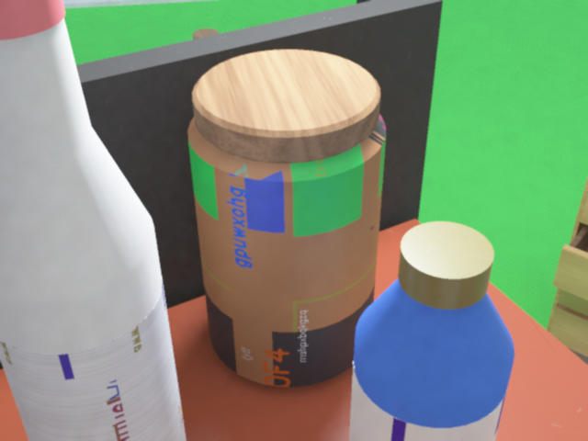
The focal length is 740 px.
**How much depth separates the bottle at (433, 344) from the jar at (287, 210)?
(1) 118 mm
(2) 60 mm
(3) 30 mm**
(2) 60 mm

**What's the depth to the surface at (78, 435)?
(1) 167 mm
(2) 261 mm**
(2) 261 mm

**camera to the surface at (154, 5) distance pls
(1) 1778 mm
(2) 1152 mm
(3) 747 mm
(4) 2743 mm**
(4) 2743 mm

**Please tell me the depth of the surface at (289, 183) as seen from the camera.
(1) 294 mm
(2) 624 mm
(3) 428 mm**
(1) 294 mm

